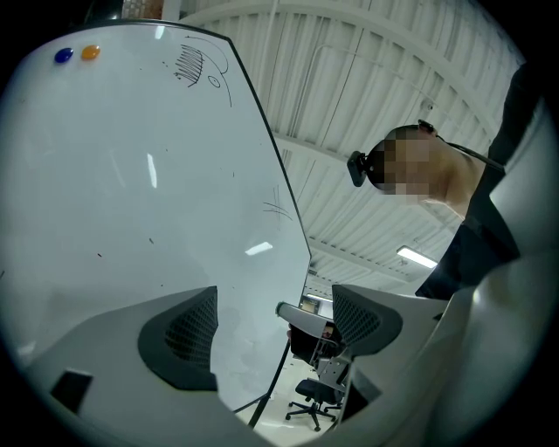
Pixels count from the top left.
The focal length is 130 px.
If you measured from the camera, would the spot at (224, 157) or the spot at (300, 123) be closer?
Answer: The spot at (224, 157)
is the spot at (319, 238) nearer to camera compared to the spot at (260, 308)
Yes or no?
Answer: No
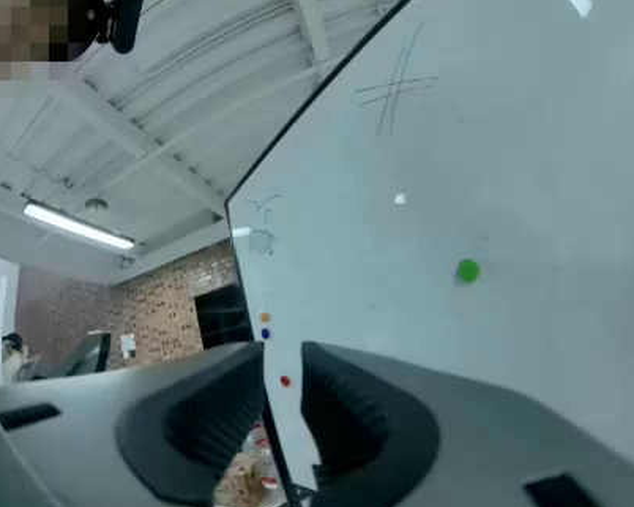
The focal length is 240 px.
If you measured from the camera, would the spot at (486, 103) or the spot at (284, 0) be closer?
Answer: The spot at (486, 103)
is the spot at (491, 138) nearer to camera compared to the spot at (292, 68)
Yes or no?
Answer: Yes
